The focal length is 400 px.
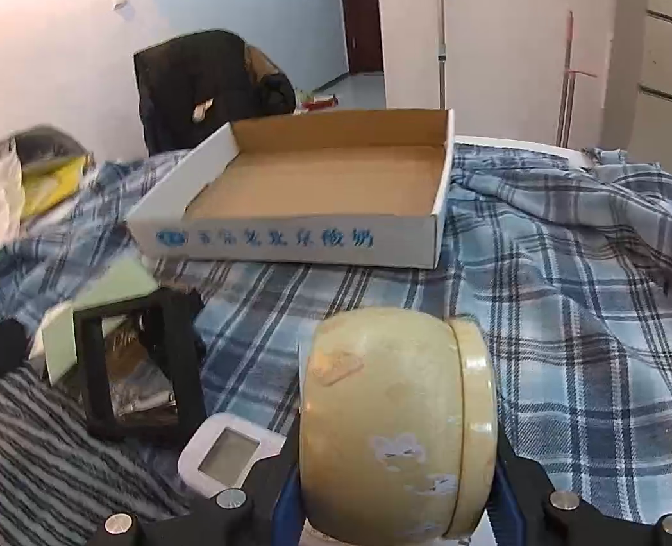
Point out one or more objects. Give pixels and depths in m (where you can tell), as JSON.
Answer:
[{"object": "dark jacket", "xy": [202, 81], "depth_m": 1.344}, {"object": "striped towel", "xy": [42, 504]}, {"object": "yellow round tin", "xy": [395, 427], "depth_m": 0.077}, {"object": "empty cardboard box", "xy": [318, 203], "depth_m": 0.316}, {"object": "plaid cloth", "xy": [619, 312], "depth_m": 0.193}]

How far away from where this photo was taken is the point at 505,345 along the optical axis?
0.623ft

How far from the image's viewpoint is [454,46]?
135.9 cm

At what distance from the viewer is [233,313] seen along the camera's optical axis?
9.55 inches

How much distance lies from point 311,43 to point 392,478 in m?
3.93

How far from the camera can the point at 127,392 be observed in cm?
20.3

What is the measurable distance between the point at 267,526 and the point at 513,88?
5.516 ft

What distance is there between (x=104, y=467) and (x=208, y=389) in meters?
0.07

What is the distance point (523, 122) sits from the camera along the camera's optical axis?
1423mm

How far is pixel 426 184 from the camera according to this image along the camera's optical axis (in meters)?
0.31

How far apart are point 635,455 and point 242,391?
0.649 ft

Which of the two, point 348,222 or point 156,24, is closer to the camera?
point 348,222

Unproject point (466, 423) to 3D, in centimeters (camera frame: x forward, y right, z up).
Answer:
(7.8, 2.8, -3.3)

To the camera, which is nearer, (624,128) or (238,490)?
(238,490)

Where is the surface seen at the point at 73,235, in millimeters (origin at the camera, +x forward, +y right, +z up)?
(346, -276, 48)

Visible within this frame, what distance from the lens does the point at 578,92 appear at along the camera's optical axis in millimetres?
1242

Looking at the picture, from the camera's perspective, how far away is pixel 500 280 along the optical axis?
8.77 inches

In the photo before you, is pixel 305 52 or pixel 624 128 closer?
pixel 624 128
